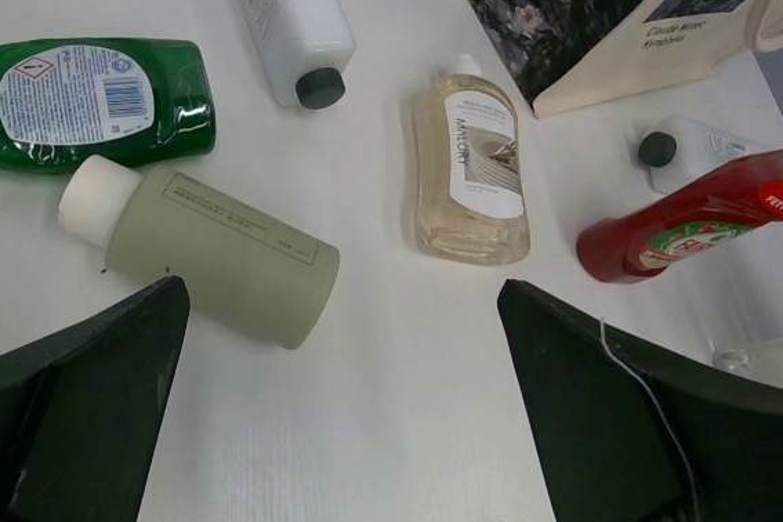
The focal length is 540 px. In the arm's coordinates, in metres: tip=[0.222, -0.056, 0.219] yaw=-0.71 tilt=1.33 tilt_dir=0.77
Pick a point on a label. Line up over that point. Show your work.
Label: pixel (68, 95)
Spot straight below the gripper: (222, 392)
Error right in the picture ≈ -0.117 m
Error up in the picture ≈ 0.156 m
Picture right, in the arm's axes = (cos(yaw), sin(yaw)) = (cos(-0.71), sin(-0.71)) = (0.758, -0.652)
Picture up, in the arm's axes = (-sin(yaw), cos(yaw)) = (0.652, 0.758)
Move = error right × picture right + error up × picture up = -0.117 × (0.758, -0.652) + 0.156 × (0.652, 0.758) = (0.013, 0.195) m
Target = tip + move = (0.222, -0.056) + (0.013, 0.195) = (0.235, 0.139) m
Length of the move = √(0.013² + 0.195²) = 0.195 m
Lined up already (within 0.02 m)? 0.195 ≥ 0.02, so no
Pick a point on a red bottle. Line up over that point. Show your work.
Red bottle: pixel (746, 195)
Spot straight below the gripper: (222, 392)
Error right in the picture ≈ 0.316 m
Error up in the picture ≈ 0.129 m
Picture right, in the arm's axes = (cos(yaw), sin(yaw)) = (cos(-0.71), sin(-0.71)) = (0.758, -0.652)
Picture up, in the arm's axes = (-sin(yaw), cos(yaw)) = (0.652, 0.758)
Move = error right × picture right + error up × picture up = 0.316 × (0.758, -0.652) + 0.129 × (0.652, 0.758) = (0.324, -0.108) m
Target = tip + move = (0.222, -0.056) + (0.324, -0.108) = (0.546, -0.164) m
Length of the move = √(0.324² + (-0.108)²) = 0.342 m
Lined up already (within 0.02 m)? 0.342 ≥ 0.02, so no
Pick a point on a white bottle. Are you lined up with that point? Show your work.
White bottle: pixel (294, 15)
Spot straight below the gripper: (222, 392)
Error right in the picture ≈ 0.011 m
Error up in the picture ≈ 0.245 m
Picture right, in the arm's axes = (cos(yaw), sin(yaw)) = (cos(-0.71), sin(-0.71)) = (0.758, -0.652)
Picture up, in the arm's axes = (-sin(yaw), cos(yaw)) = (0.652, 0.758)
Move = error right × picture right + error up × picture up = 0.011 × (0.758, -0.652) + 0.245 × (0.652, 0.758) = (0.168, 0.179) m
Target = tip + move = (0.222, -0.056) + (0.168, 0.179) = (0.390, 0.123) m
Length of the move = √(0.168² + 0.179²) = 0.245 m
Lined up (within 0.02 m)? 0.245 ≥ 0.02, so no
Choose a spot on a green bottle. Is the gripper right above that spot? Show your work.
Green bottle: pixel (43, 105)
Spot straight below the gripper: (222, 392)
Error right in the picture ≈ -0.127 m
Error up in the picture ≈ 0.146 m
Picture right, in the arm's axes = (cos(yaw), sin(yaw)) = (cos(-0.71), sin(-0.71)) = (0.758, -0.652)
Picture up, in the arm's axes = (-sin(yaw), cos(yaw)) = (0.652, 0.758)
Move = error right × picture right + error up × picture up = -0.127 × (0.758, -0.652) + 0.146 × (0.652, 0.758) = (-0.001, 0.193) m
Target = tip + move = (0.222, -0.056) + (-0.001, 0.193) = (0.221, 0.137) m
Length of the move = √((-0.001)² + 0.193²) = 0.193 m
Lined up (within 0.02 m)? 0.193 ≥ 0.02, so no
